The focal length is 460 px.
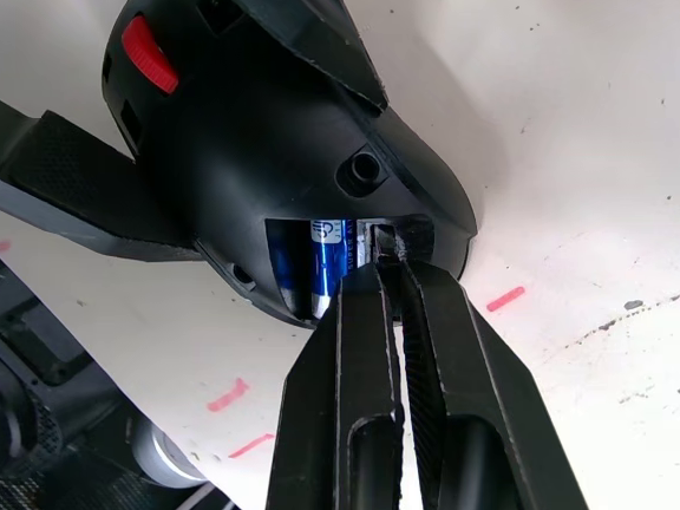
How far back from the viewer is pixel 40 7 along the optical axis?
5.05 inches

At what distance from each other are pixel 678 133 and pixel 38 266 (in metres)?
0.204

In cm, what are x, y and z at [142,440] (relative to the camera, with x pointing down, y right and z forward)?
(13.8, -14.8, 34.1)

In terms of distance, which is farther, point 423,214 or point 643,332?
point 643,332

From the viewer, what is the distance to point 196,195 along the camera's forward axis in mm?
103

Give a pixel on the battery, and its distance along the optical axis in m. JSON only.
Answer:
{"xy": [326, 256], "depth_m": 0.111}

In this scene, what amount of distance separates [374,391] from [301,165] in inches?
1.92

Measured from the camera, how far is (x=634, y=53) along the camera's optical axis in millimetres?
99

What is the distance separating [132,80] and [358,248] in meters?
0.064

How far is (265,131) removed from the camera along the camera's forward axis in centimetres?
9.3

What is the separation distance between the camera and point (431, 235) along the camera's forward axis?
0.330 ft

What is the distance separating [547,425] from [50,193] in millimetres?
96

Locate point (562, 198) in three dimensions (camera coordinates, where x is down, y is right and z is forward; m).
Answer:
(-0.014, 0.056, 0.114)

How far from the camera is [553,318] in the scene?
127mm

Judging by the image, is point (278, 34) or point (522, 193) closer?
point (278, 34)

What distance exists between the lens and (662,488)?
139mm

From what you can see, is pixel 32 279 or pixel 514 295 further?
pixel 32 279

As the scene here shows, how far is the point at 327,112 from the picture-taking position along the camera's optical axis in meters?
0.090
